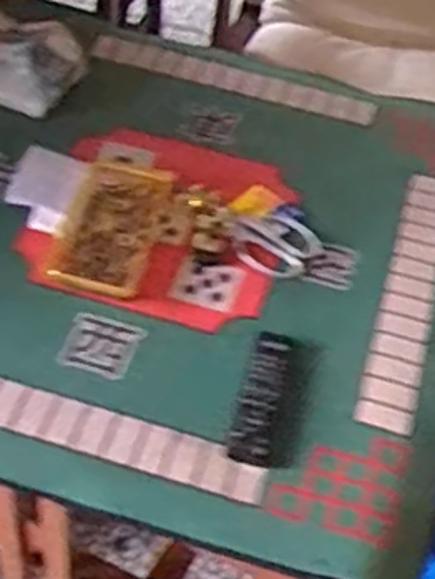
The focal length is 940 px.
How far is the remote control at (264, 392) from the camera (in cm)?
101.1
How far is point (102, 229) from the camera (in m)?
1.141
